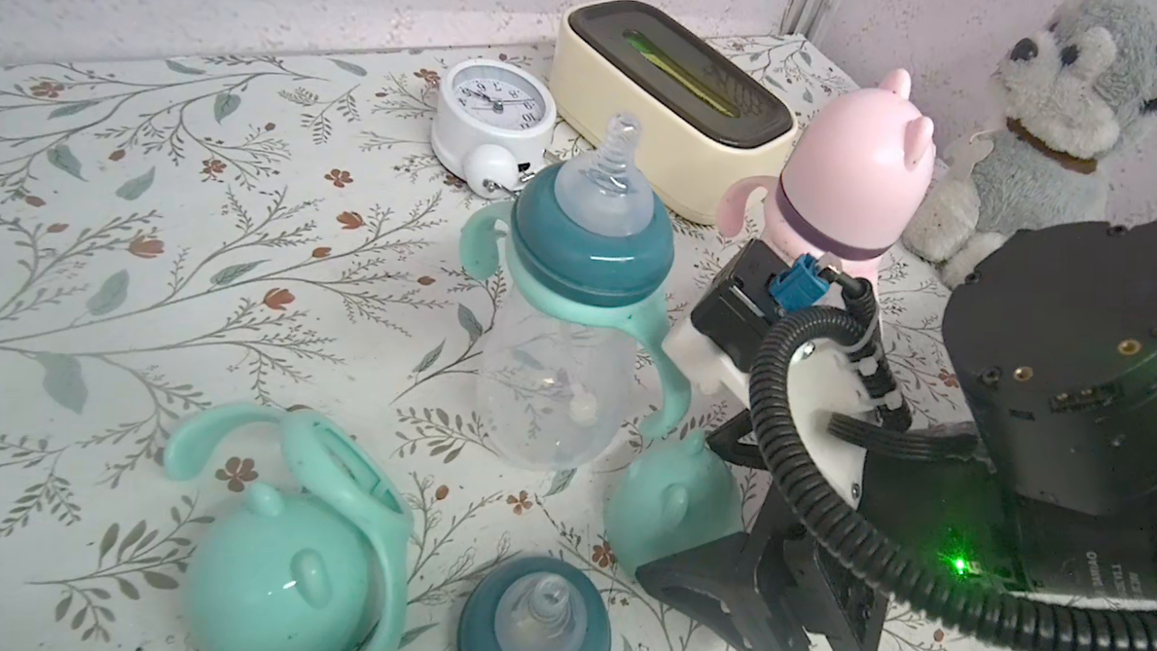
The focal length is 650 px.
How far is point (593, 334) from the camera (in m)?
0.271
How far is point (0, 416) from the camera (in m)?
0.282
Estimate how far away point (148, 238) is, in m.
0.355
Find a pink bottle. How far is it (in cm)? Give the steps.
Position in the image: (848, 189)
Edge pixels: (799, 136), (892, 244)
Apparent span = sqrt((892 - 799)**2 + (244 - 136)**2) = 143 px
Physical span ~ 6.5 cm
Depth = focal length * physical span / apparent span = 650 * 6.5 / 143 = 29.5 cm
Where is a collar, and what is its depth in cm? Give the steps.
Position in the image: (1067, 161)
Edge pixels: (1007, 127), (1095, 171)
Apparent span = sqrt((1095 - 1007)**2 + (171 - 127)**2) = 98 px
Physical span ~ 7.4 cm
Depth = focal length * physical span / apparent span = 650 * 7.4 / 98 = 49.1 cm
